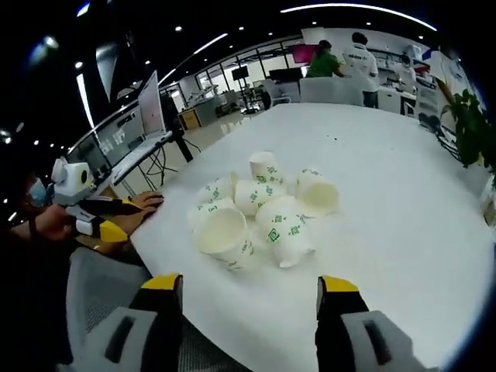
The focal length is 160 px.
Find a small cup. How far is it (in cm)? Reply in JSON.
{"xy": [266, 170], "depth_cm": 30.2}
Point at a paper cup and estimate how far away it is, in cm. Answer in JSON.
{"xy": [318, 195], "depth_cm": 25.5}
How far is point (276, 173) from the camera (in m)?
0.308
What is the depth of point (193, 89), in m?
4.738
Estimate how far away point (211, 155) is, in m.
0.611
